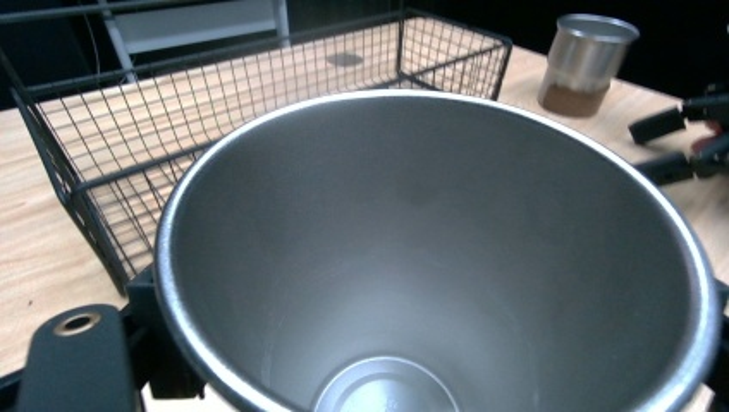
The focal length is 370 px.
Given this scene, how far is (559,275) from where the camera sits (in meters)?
0.089

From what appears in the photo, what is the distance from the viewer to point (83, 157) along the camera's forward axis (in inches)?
12.64

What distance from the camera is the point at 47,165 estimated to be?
184mm

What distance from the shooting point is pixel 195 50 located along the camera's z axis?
1.972m

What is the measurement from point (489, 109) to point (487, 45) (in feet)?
1.808

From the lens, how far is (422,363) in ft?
0.447

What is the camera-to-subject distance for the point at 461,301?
118mm

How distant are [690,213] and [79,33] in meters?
2.097

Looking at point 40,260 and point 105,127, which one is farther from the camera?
point 105,127

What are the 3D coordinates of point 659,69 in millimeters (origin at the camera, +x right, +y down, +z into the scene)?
(742, -346, 933)

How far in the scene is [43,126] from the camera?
262 mm

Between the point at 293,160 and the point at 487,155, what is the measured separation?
1.96 inches

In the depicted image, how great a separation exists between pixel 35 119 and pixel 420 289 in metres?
0.296

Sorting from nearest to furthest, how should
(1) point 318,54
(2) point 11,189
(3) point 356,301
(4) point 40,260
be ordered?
(3) point 356,301 < (4) point 40,260 < (2) point 11,189 < (1) point 318,54

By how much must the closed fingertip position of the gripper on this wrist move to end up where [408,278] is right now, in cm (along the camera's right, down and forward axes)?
(0.5, 1.7, 1.1)

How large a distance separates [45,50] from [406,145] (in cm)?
167.4

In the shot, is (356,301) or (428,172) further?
(356,301)

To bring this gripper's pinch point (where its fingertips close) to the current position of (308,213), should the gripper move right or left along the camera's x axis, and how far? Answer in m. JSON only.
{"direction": "left", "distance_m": 0.025}

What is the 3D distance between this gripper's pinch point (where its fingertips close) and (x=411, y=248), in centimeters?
1.0

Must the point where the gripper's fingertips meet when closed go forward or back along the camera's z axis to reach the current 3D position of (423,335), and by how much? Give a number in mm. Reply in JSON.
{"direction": "forward", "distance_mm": 18}

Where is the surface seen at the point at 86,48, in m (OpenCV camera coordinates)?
(-1.215, -0.690, 1.619)

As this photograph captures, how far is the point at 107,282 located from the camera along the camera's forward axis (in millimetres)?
227

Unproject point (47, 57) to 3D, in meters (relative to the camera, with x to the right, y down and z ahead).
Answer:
(-1.094, -0.514, 1.277)

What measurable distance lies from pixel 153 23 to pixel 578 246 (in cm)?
185.9

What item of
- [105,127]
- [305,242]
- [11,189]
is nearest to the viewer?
[305,242]

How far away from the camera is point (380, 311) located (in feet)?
0.429

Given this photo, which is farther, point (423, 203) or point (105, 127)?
point (105, 127)
